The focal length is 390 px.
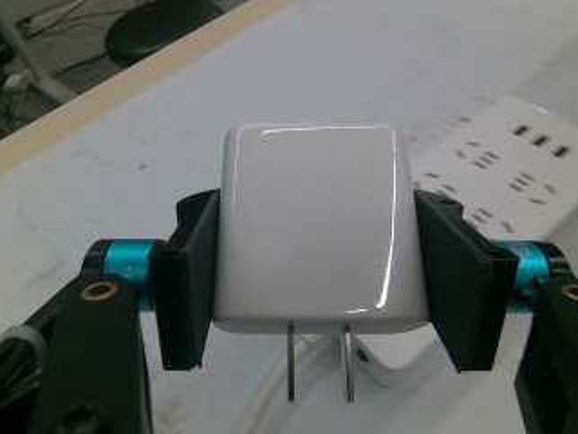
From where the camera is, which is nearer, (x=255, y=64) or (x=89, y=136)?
(x=89, y=136)

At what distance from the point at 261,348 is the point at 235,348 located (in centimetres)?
1.5

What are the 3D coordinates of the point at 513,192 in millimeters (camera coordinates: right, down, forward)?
(135, -15, 238)

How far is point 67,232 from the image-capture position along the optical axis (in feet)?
0.925

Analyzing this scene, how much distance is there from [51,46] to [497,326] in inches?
89.55

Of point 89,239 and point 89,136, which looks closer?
point 89,239

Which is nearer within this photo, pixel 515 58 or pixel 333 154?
pixel 333 154

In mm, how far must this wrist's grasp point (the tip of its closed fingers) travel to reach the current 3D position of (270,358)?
126

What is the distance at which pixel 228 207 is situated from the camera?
94 millimetres

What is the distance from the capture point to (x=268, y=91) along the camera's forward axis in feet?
1.204

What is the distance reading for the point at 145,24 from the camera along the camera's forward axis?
958mm

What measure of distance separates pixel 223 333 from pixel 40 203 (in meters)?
0.191

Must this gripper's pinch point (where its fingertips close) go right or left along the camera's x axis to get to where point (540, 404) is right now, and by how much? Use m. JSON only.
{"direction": "right", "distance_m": 0.035}

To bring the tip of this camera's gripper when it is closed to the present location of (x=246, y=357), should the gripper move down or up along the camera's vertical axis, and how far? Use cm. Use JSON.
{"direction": "down", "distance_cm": 7.1}

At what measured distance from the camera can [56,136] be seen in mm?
361

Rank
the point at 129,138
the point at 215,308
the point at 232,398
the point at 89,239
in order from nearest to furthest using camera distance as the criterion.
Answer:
the point at 215,308, the point at 232,398, the point at 89,239, the point at 129,138

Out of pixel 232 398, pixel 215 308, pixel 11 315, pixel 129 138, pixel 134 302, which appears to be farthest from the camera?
pixel 129 138

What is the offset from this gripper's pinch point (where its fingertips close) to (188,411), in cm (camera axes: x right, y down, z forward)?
(-6.0, 9.4, 9.0)

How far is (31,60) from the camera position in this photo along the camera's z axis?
1.457 meters

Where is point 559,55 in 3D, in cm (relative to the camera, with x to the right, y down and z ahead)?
(25.0, -15.0, 36.7)

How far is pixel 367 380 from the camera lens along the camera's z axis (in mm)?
206

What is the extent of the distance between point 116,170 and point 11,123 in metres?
1.472

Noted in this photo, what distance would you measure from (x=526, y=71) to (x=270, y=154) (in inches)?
13.98

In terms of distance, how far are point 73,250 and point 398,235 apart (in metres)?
0.252

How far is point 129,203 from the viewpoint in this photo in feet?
0.969

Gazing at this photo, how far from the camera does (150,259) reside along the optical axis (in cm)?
7.6

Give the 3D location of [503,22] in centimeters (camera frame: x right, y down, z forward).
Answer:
(22.2, -20.2, 40.9)
